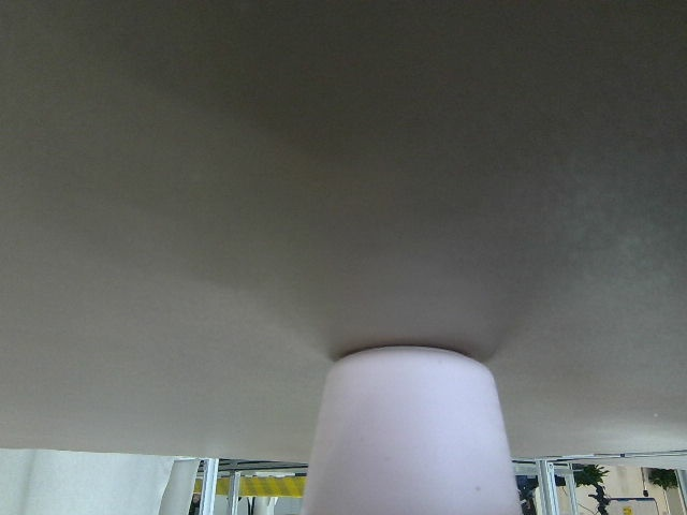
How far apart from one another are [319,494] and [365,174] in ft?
0.34

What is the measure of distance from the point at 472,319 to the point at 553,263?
38 mm

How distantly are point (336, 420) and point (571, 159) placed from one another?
10.8 cm

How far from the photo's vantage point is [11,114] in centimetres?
6.3

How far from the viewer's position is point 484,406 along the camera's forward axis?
0.15 metres

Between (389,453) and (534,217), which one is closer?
(534,217)

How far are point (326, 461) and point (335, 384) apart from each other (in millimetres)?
25

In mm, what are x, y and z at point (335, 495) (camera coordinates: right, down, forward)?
(-2, 63, 135)

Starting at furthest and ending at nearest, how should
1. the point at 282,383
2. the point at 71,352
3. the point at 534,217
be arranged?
the point at 282,383 → the point at 71,352 → the point at 534,217

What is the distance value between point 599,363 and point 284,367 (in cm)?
11.6

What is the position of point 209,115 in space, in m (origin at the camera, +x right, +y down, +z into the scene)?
(-0.017, -0.018, 0.063)

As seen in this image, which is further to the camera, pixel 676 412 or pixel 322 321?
pixel 676 412

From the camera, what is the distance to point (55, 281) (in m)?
0.12

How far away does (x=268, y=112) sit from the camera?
0.06m

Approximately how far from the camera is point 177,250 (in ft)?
0.33

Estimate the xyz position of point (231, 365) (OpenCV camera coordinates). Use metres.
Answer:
(-0.044, 0.041, 0.193)

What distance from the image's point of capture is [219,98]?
0.06 meters

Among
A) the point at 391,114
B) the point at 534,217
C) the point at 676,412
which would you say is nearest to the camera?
the point at 391,114

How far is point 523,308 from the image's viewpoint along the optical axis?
12.7 cm

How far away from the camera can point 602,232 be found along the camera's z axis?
9.0 centimetres

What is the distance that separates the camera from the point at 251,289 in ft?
0.39

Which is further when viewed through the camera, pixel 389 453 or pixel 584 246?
pixel 389 453

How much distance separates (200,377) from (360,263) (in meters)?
0.14
